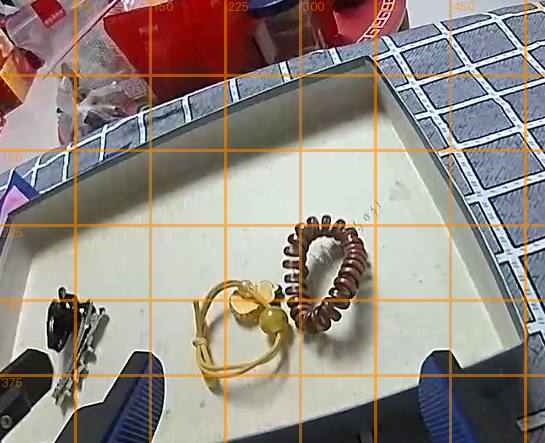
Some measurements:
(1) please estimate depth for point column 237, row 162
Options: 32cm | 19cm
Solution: 32cm
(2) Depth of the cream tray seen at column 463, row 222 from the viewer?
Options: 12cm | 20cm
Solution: 20cm
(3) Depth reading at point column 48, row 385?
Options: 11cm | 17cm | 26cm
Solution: 17cm
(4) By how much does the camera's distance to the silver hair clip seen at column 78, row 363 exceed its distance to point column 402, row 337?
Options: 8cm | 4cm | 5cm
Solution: 5cm
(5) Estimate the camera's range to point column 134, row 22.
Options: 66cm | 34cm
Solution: 66cm
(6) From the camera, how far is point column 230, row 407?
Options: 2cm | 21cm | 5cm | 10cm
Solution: 21cm
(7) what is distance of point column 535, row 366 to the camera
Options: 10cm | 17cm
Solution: 17cm
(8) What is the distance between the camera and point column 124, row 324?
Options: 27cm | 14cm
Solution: 27cm
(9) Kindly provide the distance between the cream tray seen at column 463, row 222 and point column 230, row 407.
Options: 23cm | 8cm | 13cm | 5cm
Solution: 13cm
